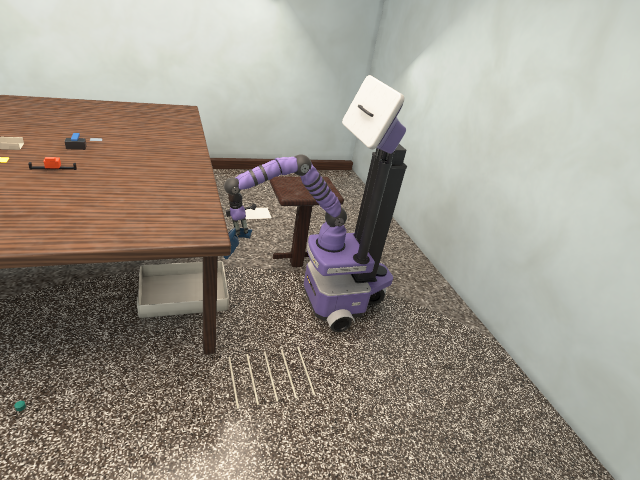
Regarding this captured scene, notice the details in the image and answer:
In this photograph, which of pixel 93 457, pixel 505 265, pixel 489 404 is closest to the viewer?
pixel 93 457

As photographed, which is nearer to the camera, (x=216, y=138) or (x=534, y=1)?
(x=534, y=1)

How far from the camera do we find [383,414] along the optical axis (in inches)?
78.16

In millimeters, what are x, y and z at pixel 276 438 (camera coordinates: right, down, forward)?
(-187, 854, 1806)

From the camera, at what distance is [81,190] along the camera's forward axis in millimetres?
1845

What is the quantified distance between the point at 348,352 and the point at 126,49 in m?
2.84

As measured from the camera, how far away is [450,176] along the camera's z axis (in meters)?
2.88

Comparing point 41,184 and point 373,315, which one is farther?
point 373,315

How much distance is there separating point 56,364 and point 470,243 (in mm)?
2397

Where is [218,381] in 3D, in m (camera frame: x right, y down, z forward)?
(-0.484, 0.675, 2.001)

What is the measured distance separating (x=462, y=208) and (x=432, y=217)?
345 mm

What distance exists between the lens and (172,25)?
128.21 inches

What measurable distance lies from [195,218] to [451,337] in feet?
5.37

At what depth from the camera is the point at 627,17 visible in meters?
1.74

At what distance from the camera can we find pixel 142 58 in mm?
3320

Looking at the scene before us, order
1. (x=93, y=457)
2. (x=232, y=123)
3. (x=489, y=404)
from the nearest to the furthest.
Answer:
1. (x=93, y=457)
2. (x=489, y=404)
3. (x=232, y=123)

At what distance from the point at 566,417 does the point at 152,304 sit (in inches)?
86.63

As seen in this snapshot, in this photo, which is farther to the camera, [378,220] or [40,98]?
[40,98]

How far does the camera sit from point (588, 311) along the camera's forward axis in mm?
1967

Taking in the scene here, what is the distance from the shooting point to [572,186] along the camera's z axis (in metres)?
2.02

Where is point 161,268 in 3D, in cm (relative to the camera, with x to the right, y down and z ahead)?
(-95.6, 17.2, 253.2)

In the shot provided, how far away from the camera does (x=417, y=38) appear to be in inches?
125.24

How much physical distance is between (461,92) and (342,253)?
1.41 metres
